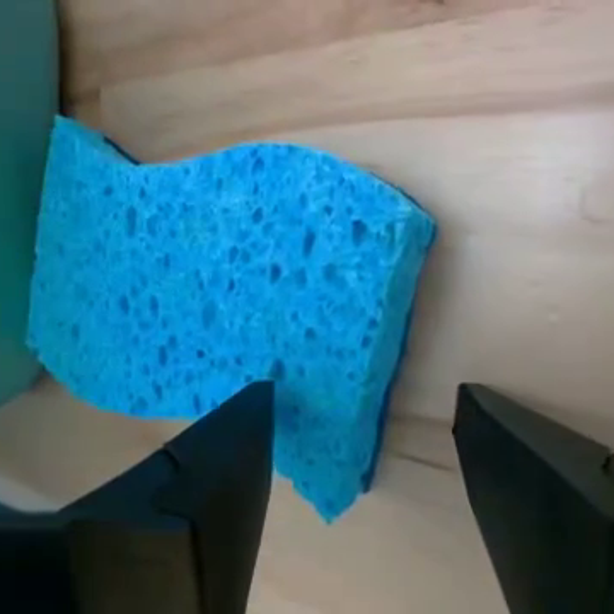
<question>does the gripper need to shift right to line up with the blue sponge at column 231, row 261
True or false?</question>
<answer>False</answer>
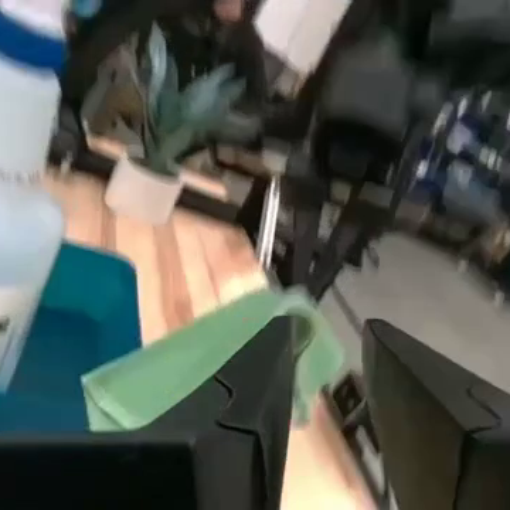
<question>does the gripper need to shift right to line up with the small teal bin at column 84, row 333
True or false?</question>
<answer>False</answer>
